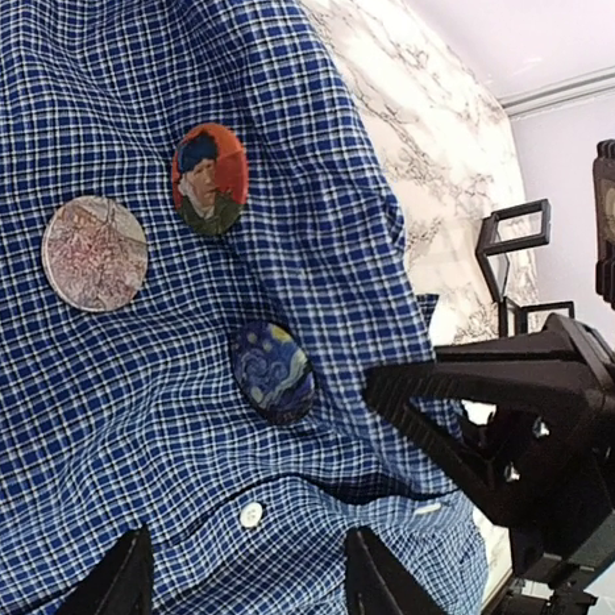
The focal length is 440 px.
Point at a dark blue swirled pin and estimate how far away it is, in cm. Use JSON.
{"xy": [273, 372], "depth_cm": 18.3}
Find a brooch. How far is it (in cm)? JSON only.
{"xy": [210, 178], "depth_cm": 16.7}
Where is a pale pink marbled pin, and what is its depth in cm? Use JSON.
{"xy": [95, 253], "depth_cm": 16.0}
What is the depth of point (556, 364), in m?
0.127
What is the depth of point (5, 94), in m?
0.138
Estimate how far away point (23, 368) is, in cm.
14.0
